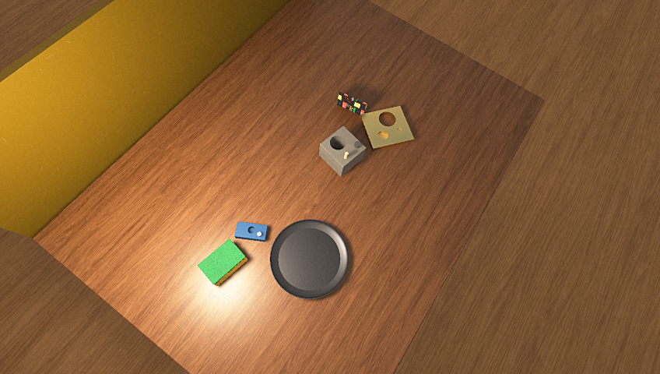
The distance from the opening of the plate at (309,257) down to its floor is 1 cm.
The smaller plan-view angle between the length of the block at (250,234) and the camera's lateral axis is 6 degrees.
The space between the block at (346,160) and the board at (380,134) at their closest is 4 cm.
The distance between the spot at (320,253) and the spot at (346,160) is 25 cm.
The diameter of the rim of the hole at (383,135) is 3 cm.
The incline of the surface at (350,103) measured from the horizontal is 90 degrees.
